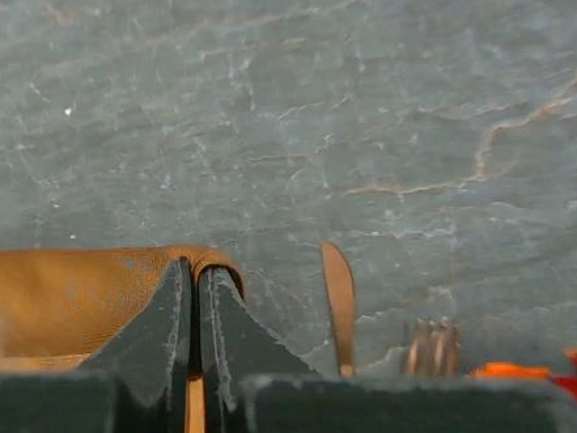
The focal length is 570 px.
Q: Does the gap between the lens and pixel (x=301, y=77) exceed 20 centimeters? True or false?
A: True.
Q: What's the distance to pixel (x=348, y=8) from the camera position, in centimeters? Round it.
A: 41 centimeters.
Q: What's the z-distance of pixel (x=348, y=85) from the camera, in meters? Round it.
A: 0.38 meters.
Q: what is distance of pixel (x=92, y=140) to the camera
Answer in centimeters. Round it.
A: 37 centimeters.
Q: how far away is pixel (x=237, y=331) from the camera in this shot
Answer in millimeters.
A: 95 millimeters.
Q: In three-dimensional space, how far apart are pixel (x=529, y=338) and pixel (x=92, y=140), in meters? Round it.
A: 0.28 meters.
